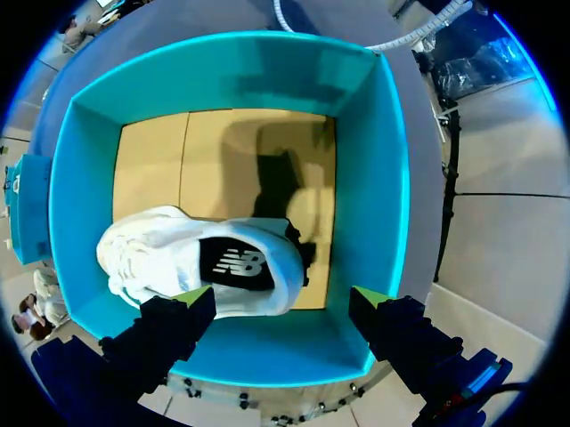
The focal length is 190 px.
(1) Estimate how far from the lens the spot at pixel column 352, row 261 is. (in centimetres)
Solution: 18.8 cm
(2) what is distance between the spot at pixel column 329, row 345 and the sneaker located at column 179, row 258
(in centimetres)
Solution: 18.3 cm
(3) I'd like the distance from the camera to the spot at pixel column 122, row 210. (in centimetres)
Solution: 22.3 cm
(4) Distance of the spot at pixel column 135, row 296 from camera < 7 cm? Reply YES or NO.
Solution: NO
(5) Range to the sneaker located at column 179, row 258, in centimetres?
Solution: 13.8 cm
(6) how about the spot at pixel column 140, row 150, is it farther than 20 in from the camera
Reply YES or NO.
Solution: NO
